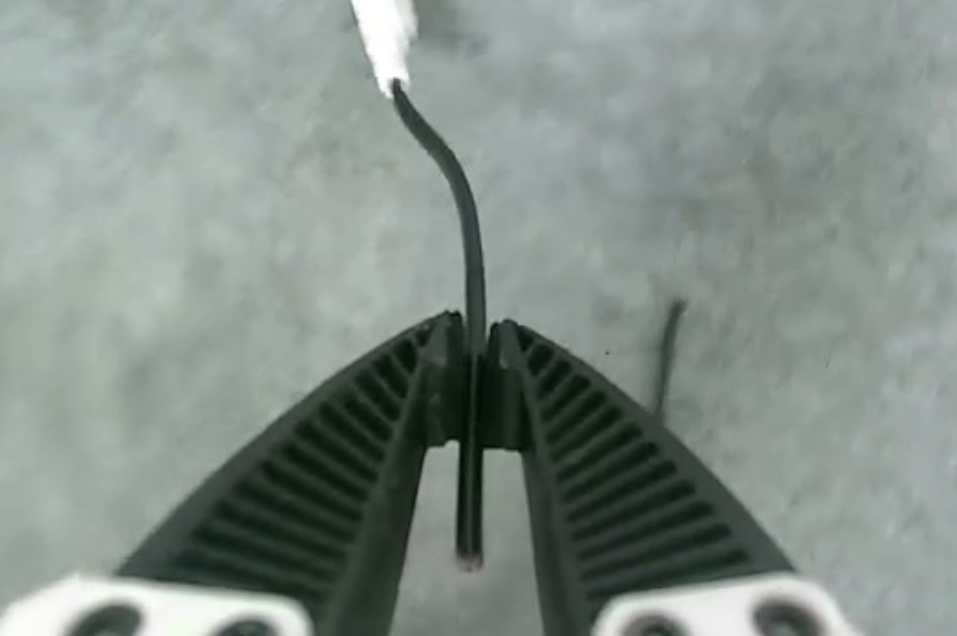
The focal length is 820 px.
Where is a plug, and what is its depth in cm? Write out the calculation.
Position in the image: (383, 19)
Endpoints: (358, 32), (416, 15)
Apparent size = √((416 − 358)² + (32 − 15)²) = 60 px
Real size ≈ 1.8 cm
Depth = focal length × real size ÷ apparent size = 820 × 1.8 ÷ 60 = 24.6 cm
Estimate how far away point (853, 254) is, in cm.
29.0
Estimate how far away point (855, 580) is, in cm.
30.6
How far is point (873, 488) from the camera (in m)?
0.304
